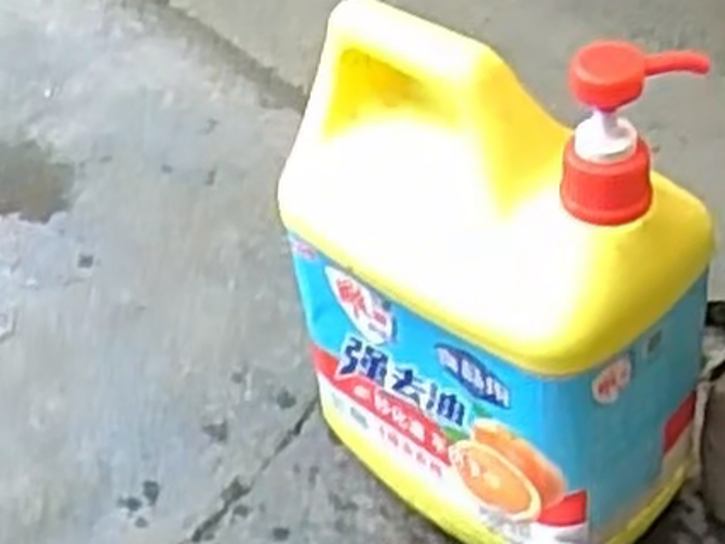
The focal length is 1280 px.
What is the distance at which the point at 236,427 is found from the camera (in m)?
0.803

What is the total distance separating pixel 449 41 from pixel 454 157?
0.057 metres

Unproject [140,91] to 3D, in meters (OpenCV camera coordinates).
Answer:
(-0.191, -0.156, 1.094)

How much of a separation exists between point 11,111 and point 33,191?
13.5cm

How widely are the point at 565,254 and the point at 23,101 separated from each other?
2.336 feet

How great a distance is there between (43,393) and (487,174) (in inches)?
15.89

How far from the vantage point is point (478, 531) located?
0.665 m

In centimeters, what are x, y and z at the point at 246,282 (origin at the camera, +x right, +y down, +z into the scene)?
(-8.2, 0.7, 89.9)

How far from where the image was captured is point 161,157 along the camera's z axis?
1.024 metres

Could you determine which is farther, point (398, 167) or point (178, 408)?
point (178, 408)

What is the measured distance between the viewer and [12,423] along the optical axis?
0.832 meters

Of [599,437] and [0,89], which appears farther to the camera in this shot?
[0,89]

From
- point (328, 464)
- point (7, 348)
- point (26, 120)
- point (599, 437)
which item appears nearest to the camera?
point (599, 437)

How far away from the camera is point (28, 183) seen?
101.6 centimetres

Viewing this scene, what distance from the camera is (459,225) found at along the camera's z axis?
57.1cm

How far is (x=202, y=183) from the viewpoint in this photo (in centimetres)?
99.4

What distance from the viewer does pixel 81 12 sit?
1200mm

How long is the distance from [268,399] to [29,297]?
0.215 m

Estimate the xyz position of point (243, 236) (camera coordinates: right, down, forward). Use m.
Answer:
(-0.086, -0.026, 0.922)

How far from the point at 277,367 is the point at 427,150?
10.50 inches

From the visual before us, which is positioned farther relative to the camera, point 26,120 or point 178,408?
point 26,120

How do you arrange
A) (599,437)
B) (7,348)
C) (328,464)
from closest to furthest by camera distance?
(599,437)
(328,464)
(7,348)

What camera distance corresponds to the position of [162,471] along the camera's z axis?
0.784m
